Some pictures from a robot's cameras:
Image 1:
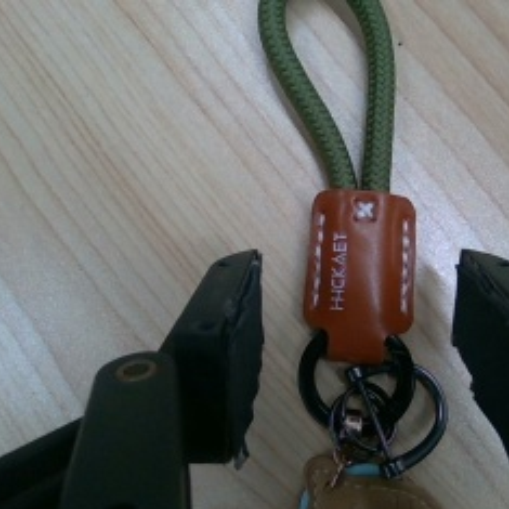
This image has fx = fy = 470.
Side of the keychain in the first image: right.
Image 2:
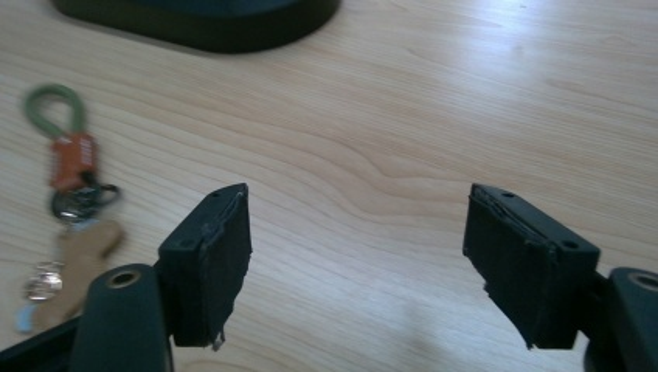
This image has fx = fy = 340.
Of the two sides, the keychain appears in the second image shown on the left.
